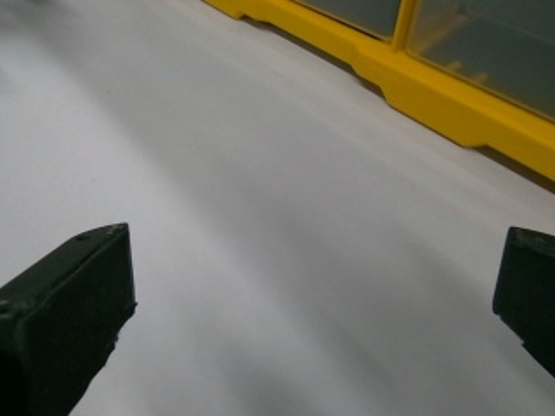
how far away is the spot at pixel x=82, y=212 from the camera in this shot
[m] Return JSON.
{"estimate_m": 0.177}

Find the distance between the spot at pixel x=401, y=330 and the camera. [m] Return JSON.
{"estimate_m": 0.138}

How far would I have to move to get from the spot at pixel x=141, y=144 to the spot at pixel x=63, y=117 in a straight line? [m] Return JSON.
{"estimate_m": 0.058}

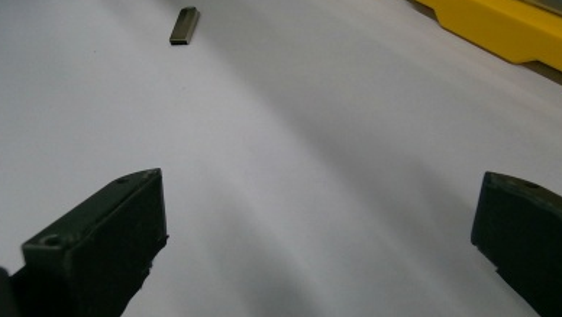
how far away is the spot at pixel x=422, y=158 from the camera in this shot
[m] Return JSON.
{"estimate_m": 0.146}

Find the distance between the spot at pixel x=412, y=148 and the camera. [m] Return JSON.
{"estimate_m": 0.149}

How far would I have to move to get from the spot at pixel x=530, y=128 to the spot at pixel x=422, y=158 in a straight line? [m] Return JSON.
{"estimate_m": 0.057}

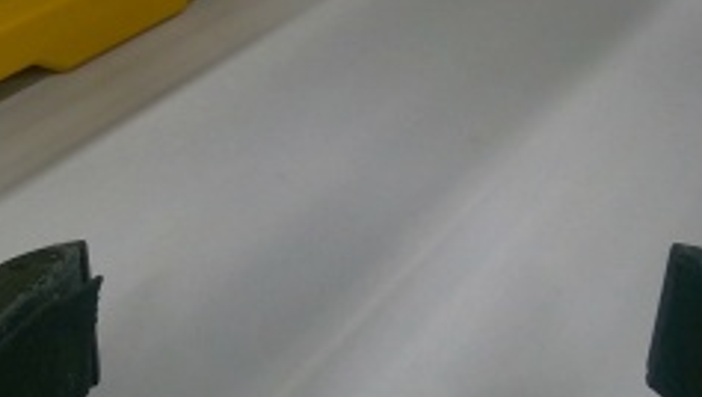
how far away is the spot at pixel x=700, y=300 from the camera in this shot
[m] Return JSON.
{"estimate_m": 0.076}

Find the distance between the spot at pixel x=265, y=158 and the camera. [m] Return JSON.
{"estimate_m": 0.186}

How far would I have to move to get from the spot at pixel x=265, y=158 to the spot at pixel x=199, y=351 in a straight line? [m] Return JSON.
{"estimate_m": 0.063}

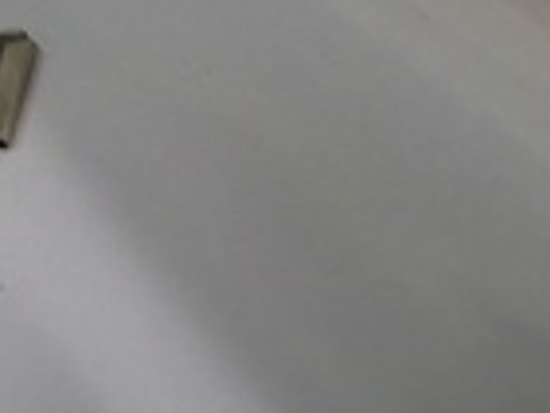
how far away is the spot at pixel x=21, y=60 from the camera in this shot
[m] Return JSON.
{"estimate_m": 0.218}

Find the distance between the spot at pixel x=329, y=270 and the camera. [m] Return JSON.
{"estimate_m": 0.183}

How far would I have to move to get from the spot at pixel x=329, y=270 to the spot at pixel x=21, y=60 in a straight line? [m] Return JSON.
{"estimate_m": 0.099}

